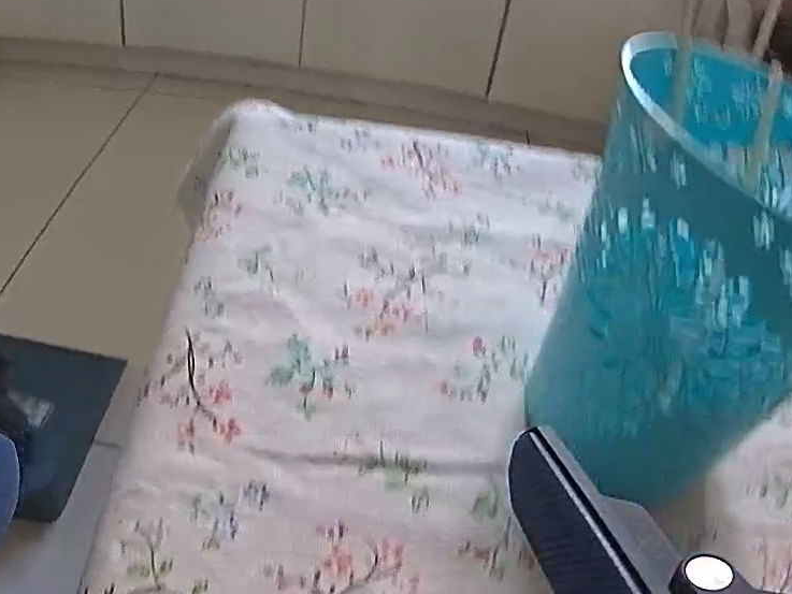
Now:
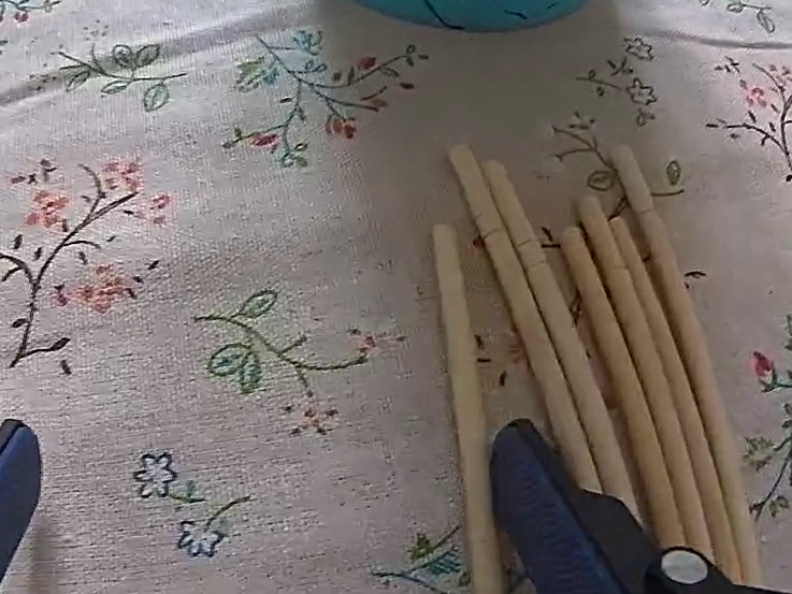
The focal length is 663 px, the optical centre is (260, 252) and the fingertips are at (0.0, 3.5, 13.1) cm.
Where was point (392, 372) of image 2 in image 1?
out of view
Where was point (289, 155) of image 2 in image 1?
[494, 569]
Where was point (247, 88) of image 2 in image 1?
[478, 515]
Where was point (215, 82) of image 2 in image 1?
[459, 503]
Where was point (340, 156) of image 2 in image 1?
[523, 579]
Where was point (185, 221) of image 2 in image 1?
out of view
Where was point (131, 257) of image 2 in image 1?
out of view
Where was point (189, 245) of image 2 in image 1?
out of view
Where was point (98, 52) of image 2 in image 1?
[385, 451]
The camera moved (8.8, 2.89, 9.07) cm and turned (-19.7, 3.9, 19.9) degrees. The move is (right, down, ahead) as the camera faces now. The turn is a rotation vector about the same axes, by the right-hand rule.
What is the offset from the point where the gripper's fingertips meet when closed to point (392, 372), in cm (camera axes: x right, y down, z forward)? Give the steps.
Same point in image 1: out of view, so can't triangulate
Estimated depth ~ 13.0 cm
Right of the camera = (x - centre x) * depth / focal length = (392 - 260) * 13.0 / 663 = 2.6 cm
Down from the camera = (y - centre y) * depth / focal length = (372 - 252) * 13.0 / 663 = 2.4 cm
From the fingertips = (right, down, depth) - fingertips = (2.6, 2.4, 13.0) - (0.0, 3.5, 13.1) = (2.6, -1.1, -0.1) cm
Between the fingers? maybe
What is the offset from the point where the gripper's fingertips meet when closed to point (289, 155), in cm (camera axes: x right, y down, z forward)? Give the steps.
Same point in image 1: (494, 569)
Lens distortion: too large to triangulate
Estimated depth ~ 15.8 cm
Right of the camera = (x - centre x) * depth / focal length = (289 - 260) * 15.8 / 663 = 0.7 cm
Down from the camera = (y - centre y) * depth / focal length = (155 - 252) * 15.8 / 663 = -2.3 cm
From the fingertips = (right, down, depth) - fingertips = (0.7, -2.3, 15.8) - (0.0, 3.5, 13.1) = (0.7, -5.8, 2.7) cm
Between the fingers? no
